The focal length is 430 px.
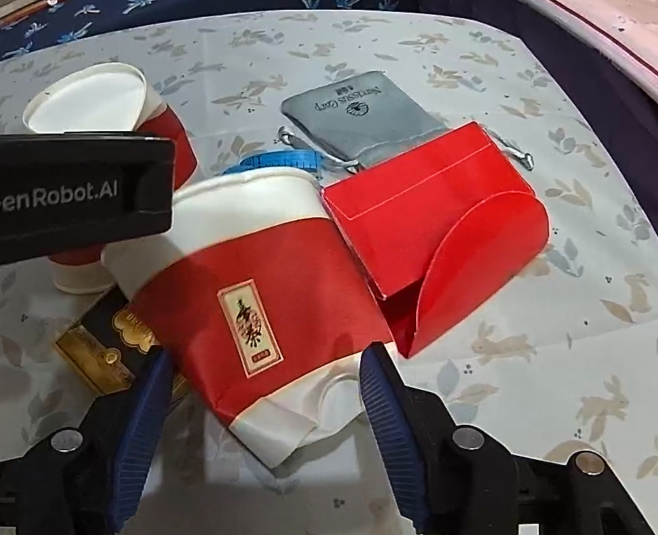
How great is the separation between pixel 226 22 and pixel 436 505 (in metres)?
0.398

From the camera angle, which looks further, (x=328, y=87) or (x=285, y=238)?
(x=328, y=87)

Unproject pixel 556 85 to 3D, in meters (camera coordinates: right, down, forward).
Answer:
(0.195, -0.145, 0.304)

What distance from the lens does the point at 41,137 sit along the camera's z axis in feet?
0.208

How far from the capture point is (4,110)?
27.8 cm

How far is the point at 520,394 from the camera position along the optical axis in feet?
0.523

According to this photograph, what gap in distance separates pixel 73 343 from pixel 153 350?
0.223ft

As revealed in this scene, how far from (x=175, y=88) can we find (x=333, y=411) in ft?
0.821

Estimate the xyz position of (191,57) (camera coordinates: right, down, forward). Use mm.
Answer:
(-105, -167, 304)

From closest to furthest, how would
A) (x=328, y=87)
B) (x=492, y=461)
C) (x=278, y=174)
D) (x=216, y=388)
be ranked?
(x=492, y=461), (x=216, y=388), (x=278, y=174), (x=328, y=87)

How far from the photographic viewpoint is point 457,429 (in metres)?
0.083

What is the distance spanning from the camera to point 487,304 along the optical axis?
182 millimetres

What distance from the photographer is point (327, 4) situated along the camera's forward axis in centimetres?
59.7

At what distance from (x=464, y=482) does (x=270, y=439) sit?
0.222 ft

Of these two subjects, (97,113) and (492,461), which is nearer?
(492,461)

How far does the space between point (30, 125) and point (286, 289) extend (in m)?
0.110

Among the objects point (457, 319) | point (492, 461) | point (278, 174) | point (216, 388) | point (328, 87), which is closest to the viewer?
point (492, 461)

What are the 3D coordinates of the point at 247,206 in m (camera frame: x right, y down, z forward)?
(-0.025, -0.019, 0.134)

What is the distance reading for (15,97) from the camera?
290 mm

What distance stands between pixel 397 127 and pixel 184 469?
208 mm

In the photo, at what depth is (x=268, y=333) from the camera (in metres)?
0.128

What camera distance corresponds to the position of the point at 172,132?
150 millimetres

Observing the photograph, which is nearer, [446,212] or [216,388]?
[216,388]
